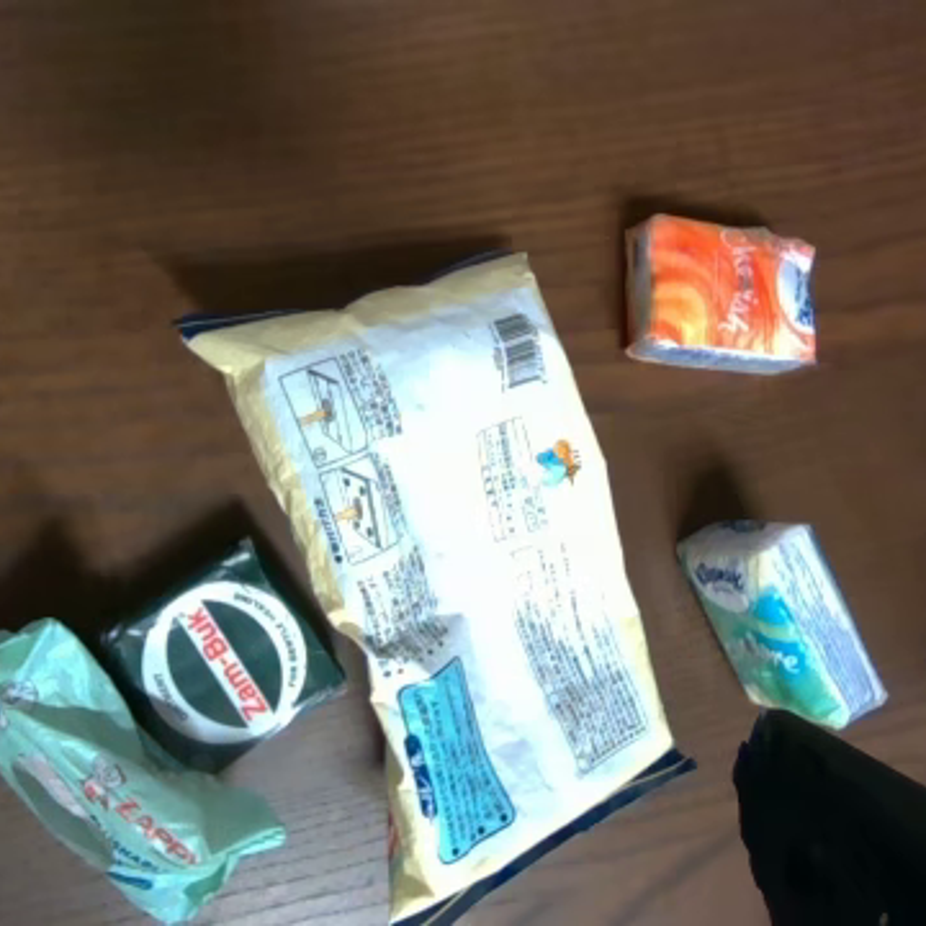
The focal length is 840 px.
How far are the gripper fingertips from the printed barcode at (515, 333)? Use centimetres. 21.0
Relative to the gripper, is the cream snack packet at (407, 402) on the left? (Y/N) N
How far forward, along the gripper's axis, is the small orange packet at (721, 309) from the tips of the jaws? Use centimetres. 23.6
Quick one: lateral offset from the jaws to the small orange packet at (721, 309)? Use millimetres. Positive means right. 138
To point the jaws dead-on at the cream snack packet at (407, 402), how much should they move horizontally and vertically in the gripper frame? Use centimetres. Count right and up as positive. 1.7, -2.7
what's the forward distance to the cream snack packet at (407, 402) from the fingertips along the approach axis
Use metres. 0.175
